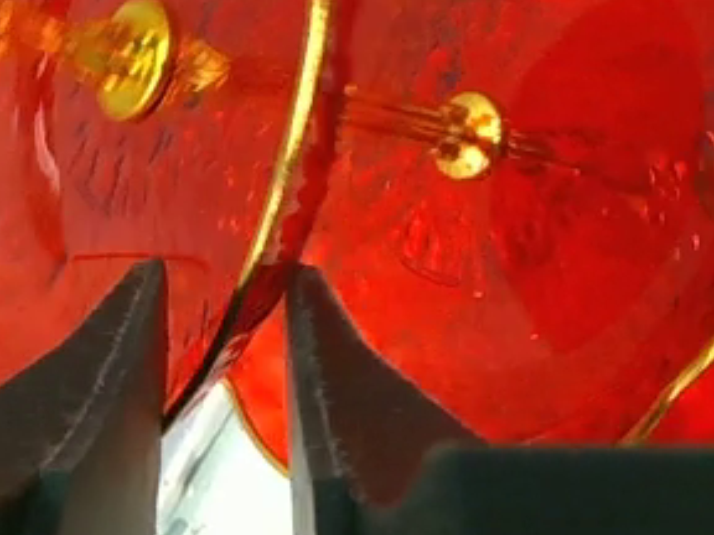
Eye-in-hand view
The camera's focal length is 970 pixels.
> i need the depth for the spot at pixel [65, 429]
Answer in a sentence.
It's roughly 8.5 cm from the lens.
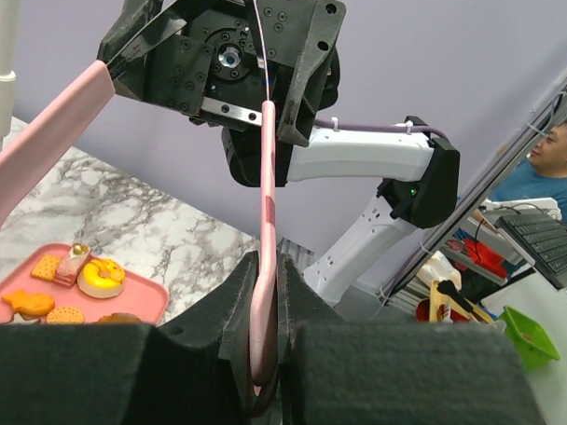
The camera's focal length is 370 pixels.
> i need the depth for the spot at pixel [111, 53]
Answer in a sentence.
It's roughly 18.3 cm from the lens.
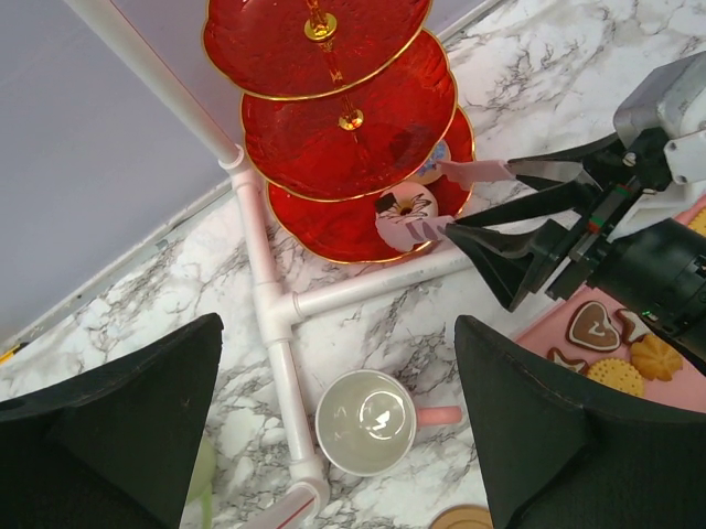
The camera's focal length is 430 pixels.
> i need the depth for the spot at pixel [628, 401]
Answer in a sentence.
It's roughly 7.5 cm from the lens.
